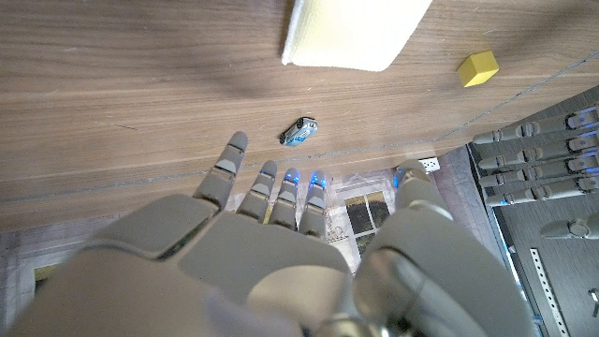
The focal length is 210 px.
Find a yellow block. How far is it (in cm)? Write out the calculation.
Pixel: (479, 66)
Edges: (471, 55), (483, 82)
Span in the image = sqrt((483 - 471)^2 + (82 - 55)^2) = 30 px
True span: about 3.4 cm
Depth = focal length * true span / span in the image = 210 * 3.4 / 30 = 23.8 cm
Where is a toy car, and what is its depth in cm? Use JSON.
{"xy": [304, 127], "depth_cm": 30.5}
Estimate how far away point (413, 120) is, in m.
0.411
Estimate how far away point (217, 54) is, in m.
0.176
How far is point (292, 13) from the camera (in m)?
0.142
